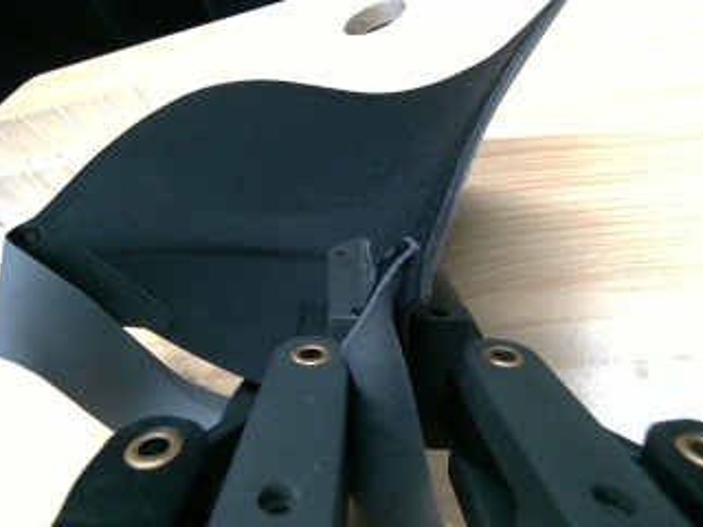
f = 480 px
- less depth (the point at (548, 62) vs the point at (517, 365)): The point at (517, 365).
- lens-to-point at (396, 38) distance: 13.1 inches.
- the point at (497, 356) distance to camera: 3.0 inches.
